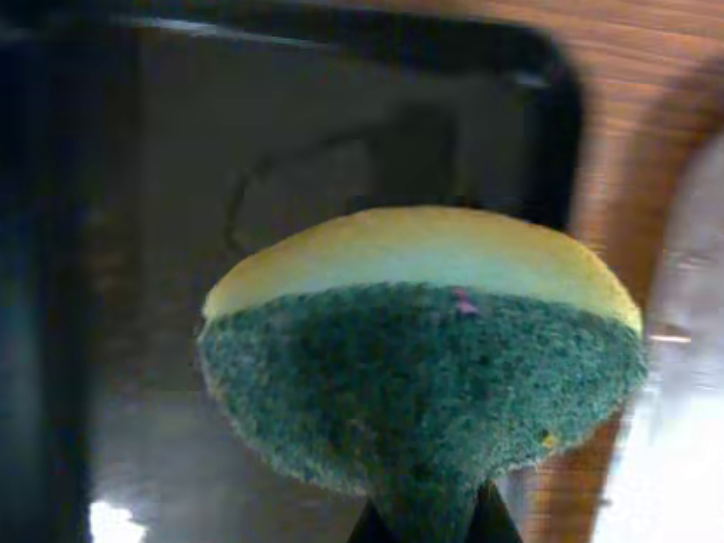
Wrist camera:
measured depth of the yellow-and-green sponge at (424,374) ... 6.9 cm
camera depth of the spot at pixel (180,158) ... 20.9 cm
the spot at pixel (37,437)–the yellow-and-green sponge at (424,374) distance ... 22.1 cm
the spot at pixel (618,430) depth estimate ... 21.8 cm
